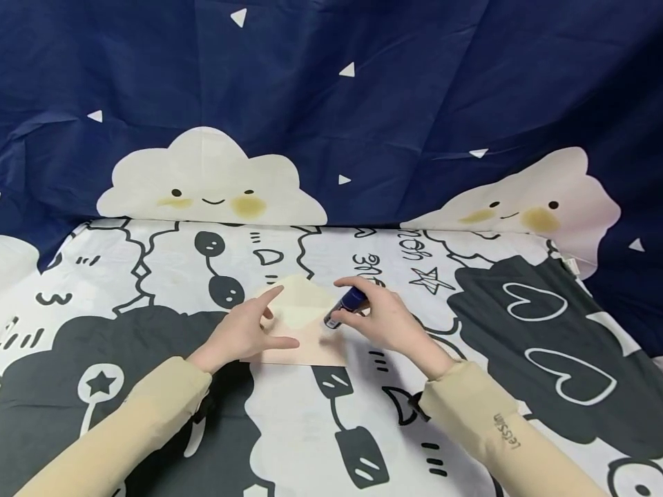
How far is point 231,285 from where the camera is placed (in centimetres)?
59.5

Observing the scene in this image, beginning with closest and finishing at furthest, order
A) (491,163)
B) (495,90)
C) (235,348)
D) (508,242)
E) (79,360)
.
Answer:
(235,348), (79,360), (495,90), (491,163), (508,242)

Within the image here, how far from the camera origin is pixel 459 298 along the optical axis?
0.647 m

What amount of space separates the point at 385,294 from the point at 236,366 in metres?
0.258

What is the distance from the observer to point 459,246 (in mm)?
760

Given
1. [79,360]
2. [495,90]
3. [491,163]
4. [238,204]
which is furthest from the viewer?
[238,204]

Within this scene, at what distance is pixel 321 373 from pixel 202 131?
46.5 centimetres

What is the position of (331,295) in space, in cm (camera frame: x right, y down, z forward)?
(-0.2, 9.5, 60.1)

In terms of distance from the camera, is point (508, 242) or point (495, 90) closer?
point (495, 90)

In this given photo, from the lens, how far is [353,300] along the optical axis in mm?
431

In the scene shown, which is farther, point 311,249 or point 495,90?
point 311,249

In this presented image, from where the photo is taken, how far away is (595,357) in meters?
0.591

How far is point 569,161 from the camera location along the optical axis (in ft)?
2.242

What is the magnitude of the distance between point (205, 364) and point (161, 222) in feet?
1.564

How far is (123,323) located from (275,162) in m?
0.398

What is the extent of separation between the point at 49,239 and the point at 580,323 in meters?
0.986

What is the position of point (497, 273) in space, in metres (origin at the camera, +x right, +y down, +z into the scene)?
(0.328, 0.055, 0.714)

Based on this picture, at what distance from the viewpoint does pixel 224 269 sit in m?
0.616

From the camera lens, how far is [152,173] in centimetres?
57.7

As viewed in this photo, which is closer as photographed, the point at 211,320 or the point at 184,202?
the point at 211,320

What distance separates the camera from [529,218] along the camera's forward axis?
793 mm

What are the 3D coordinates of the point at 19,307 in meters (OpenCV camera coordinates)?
(-0.534, 0.112, 0.498)

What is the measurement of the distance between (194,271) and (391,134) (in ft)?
1.471
